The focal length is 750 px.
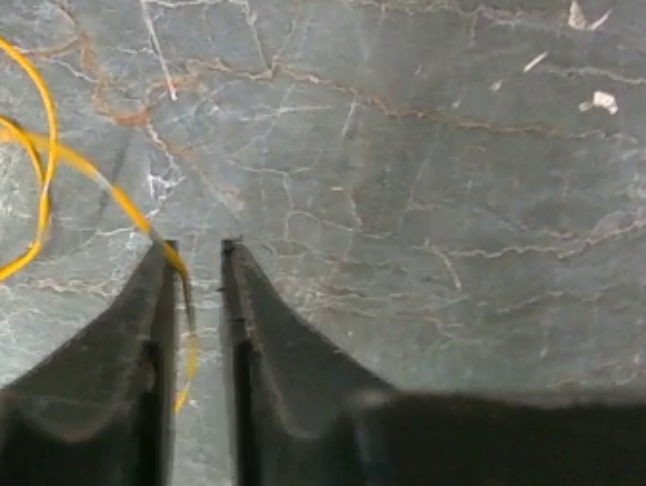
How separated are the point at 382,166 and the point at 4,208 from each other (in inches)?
4.17

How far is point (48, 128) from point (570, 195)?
14.9 cm

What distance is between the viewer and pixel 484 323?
0.734ft

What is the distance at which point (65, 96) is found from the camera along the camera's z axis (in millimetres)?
195

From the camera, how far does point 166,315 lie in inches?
4.65

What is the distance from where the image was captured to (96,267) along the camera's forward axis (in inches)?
7.96

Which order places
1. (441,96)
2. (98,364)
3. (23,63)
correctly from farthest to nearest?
(441,96)
(23,63)
(98,364)

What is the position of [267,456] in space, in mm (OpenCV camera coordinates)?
(-5, 18, 67)

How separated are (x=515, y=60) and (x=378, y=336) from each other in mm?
87

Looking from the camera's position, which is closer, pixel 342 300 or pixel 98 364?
pixel 98 364

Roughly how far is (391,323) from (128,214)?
0.263 ft

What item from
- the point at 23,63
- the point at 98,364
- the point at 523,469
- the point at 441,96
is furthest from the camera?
the point at 441,96

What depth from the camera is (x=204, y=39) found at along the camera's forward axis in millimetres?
200

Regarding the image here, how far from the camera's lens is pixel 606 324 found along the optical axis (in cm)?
23.0

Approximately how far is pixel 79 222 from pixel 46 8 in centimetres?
6.0

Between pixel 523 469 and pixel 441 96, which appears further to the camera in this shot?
pixel 441 96

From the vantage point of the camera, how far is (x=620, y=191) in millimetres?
227

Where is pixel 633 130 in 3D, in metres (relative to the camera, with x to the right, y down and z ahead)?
(0.088, -0.033, 0.225)

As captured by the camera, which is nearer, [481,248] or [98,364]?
[98,364]

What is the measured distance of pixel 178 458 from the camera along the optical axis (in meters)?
0.212

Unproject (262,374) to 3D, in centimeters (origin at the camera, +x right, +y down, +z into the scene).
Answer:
(-0.7, 1.5, 8.7)

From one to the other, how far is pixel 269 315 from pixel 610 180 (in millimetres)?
151

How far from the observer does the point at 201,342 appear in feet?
0.688
